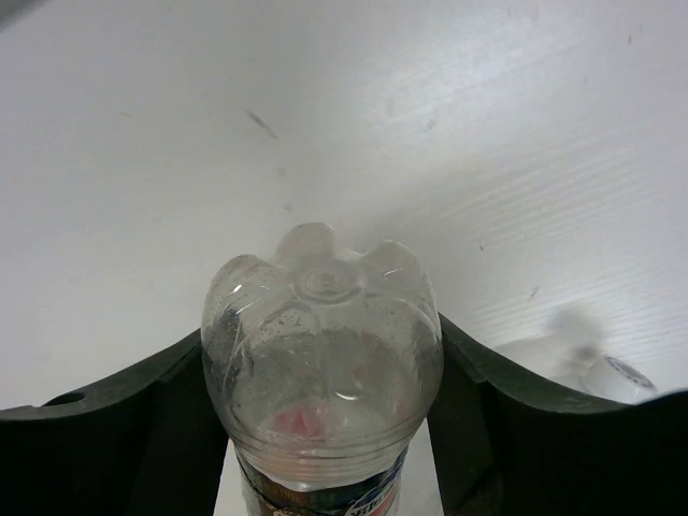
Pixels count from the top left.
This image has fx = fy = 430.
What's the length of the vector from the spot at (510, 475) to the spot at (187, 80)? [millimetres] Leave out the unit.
258
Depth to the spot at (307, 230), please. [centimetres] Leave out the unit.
25.6
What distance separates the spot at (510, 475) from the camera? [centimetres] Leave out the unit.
6.6
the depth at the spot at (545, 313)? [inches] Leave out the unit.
9.8
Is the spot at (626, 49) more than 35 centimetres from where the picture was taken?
No.
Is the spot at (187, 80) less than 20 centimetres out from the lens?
No.
